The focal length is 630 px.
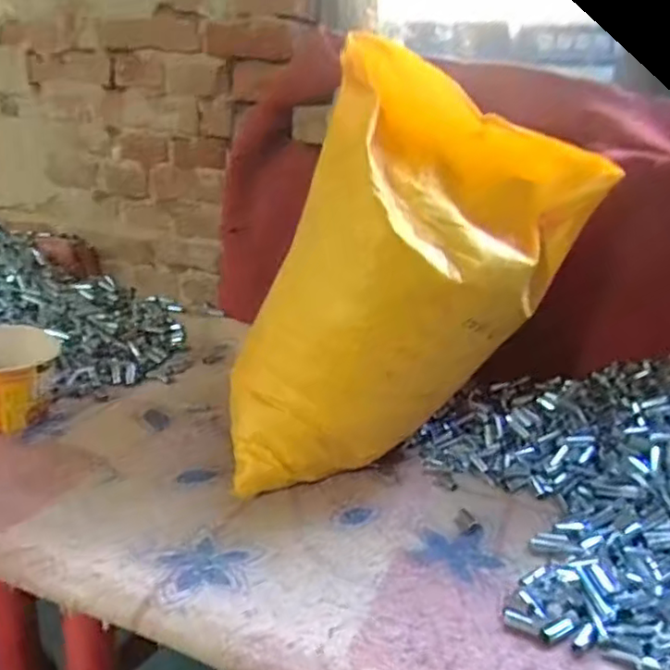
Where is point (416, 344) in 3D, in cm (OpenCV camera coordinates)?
(9.5, 1.1, 73.4)

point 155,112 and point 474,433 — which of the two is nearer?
point 474,433

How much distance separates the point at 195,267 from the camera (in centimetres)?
119.9

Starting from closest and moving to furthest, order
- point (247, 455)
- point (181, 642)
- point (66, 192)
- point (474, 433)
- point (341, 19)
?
point (181, 642) → point (247, 455) → point (474, 433) → point (341, 19) → point (66, 192)

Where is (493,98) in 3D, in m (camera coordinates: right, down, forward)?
(0.299, -0.445, 1.190)

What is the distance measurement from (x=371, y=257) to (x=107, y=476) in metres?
0.427

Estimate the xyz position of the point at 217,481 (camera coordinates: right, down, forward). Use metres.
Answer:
(-0.147, 0.182, 0.786)

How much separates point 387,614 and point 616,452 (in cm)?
37.5

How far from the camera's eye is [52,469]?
0.798 metres

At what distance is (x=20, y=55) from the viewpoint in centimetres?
117.6

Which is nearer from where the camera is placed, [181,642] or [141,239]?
[181,642]

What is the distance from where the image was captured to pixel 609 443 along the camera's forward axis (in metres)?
0.804

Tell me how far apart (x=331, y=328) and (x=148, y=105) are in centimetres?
65.0

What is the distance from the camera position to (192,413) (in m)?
0.964

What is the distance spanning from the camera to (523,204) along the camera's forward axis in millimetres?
805

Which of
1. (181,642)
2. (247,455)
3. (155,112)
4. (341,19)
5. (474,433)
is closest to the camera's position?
(181,642)

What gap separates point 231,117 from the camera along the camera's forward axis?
109.3cm

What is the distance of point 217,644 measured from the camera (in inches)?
22.04

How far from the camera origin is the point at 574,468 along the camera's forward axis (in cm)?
80.2

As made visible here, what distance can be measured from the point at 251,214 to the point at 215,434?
0.409 m

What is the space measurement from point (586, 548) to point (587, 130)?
2.170 feet

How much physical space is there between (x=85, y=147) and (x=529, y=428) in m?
0.949
